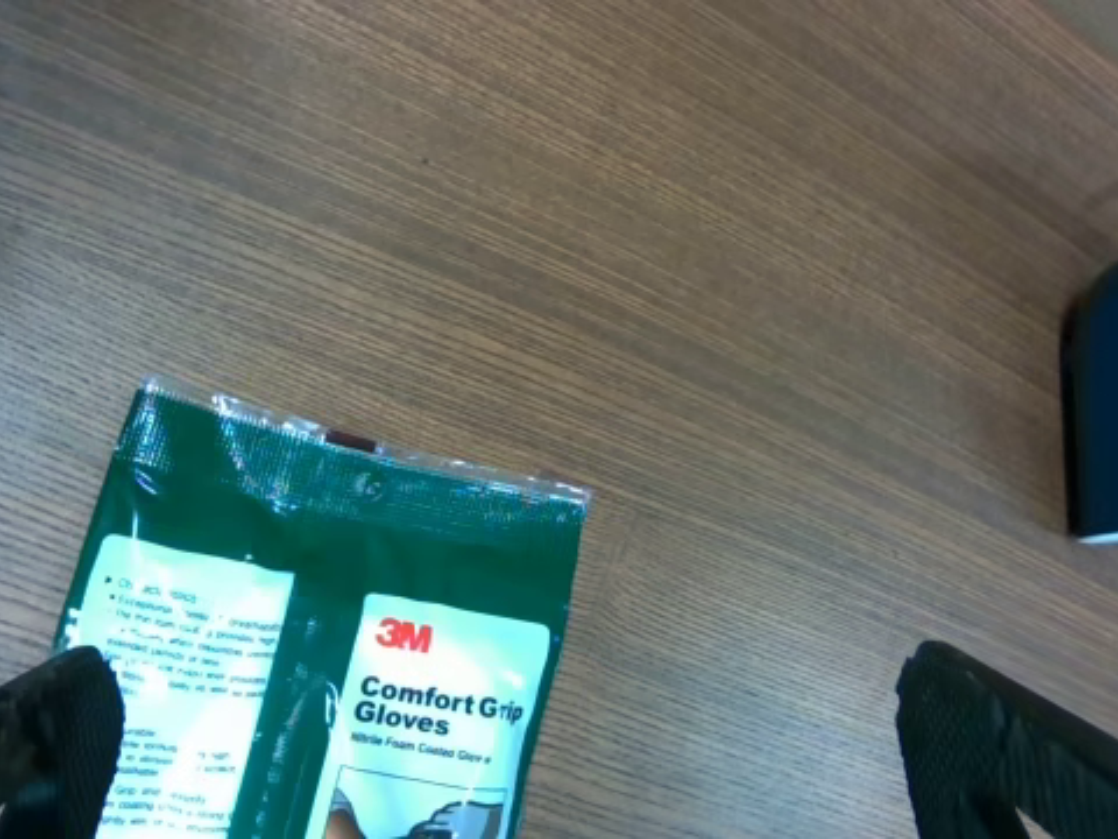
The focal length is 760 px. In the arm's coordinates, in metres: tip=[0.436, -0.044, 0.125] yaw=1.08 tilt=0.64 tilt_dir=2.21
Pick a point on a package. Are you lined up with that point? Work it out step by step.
Package: pixel (317, 597)
Spot straight below the gripper: (375, 588)
Offset right in the picture ≈ -0.016 m
Offset up in the picture ≈ -0.002 m
Picture right, in the arm's axes = (cos(yaw), sin(yaw)) = (cos(1.08), sin(1.08)) = (0.471, 0.882)
Picture up, in the arm's axes = (-sin(yaw), cos(yaw)) = (-0.882, 0.471)
Move = offset right × picture right + offset up × picture up = -0.016 × (0.471, 0.882) + (-0.002) × (-0.882, 0.471) = (-0.006, -0.015) m
Goal = tip + move = (0.436, -0.044) + (-0.006, -0.015) = (0.430, -0.059) m
Length of the move = √((-0.006)² + (-0.015)²) = 0.016 m
Lined up (within 0.02 m)? 0.016 < 0.02, so yes
